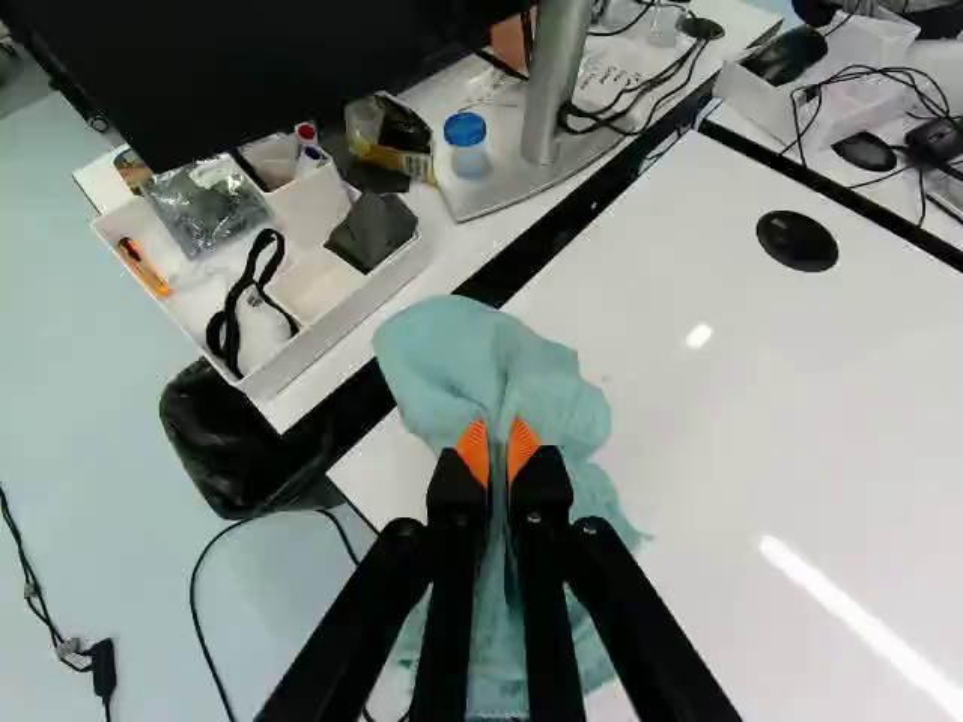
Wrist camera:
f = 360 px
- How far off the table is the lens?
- The camera is at 294 millimeters.
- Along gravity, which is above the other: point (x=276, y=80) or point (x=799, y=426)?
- Point (x=276, y=80) is higher.
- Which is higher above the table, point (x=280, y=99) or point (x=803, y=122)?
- Point (x=280, y=99) is higher.
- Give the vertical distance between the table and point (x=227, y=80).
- It's 133 millimeters up.
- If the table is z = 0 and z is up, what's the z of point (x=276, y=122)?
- Its height is 91 millimeters.
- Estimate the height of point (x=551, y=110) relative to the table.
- Its height is 31 millimeters.
